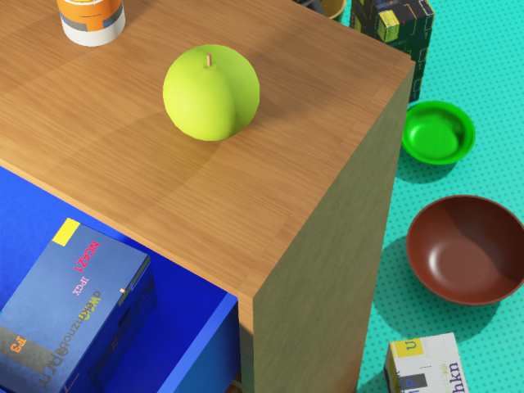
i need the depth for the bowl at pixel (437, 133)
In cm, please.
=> 143 cm
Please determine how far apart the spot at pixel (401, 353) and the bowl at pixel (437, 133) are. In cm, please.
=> 35 cm
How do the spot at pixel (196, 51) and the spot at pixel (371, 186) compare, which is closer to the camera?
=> The spot at pixel (196, 51)
